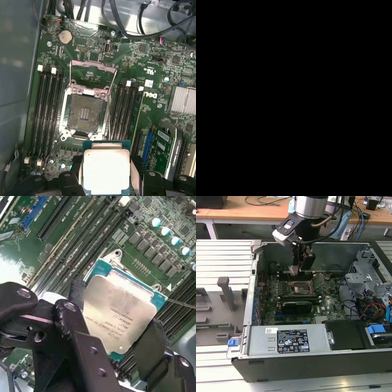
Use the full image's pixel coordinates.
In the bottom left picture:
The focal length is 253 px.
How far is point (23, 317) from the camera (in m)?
0.099
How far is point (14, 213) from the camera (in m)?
0.182
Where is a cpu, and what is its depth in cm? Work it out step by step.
Position in the image: (120, 315)
Edges: (86, 275), (143, 332)
Size in pixels = sqrt((143 - 86)^2 + (332 - 275)^2) = 81 px
Physical size ≈ 4.7 cm
Distance from the camera = focal length * physical size / size in pixels = 253 * 4.7 / 81 = 14.7 cm
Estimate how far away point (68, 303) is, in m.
0.114
